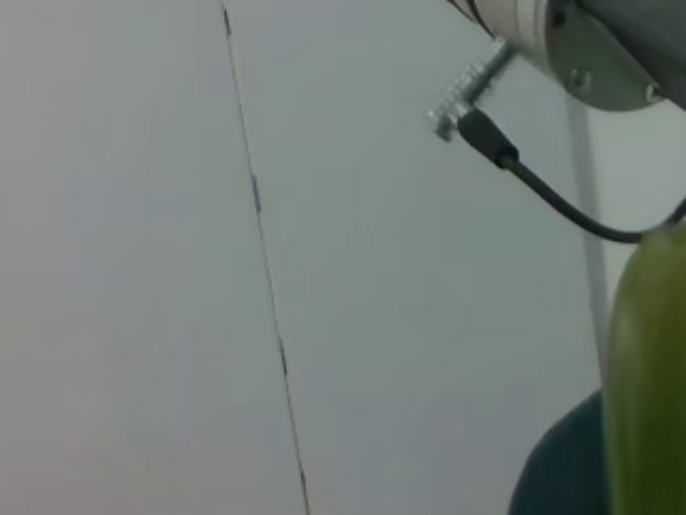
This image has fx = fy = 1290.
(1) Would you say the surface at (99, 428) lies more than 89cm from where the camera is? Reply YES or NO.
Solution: YES.
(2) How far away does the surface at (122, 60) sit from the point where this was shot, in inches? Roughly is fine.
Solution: Its depth is about 62in.
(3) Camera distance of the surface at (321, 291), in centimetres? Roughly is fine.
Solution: I'd say 163cm.
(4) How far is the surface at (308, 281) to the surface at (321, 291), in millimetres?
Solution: That's roughly 21mm.
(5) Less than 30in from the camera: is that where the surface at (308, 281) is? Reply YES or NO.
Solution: NO.
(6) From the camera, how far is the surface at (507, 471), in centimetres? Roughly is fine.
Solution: Roughly 169cm.
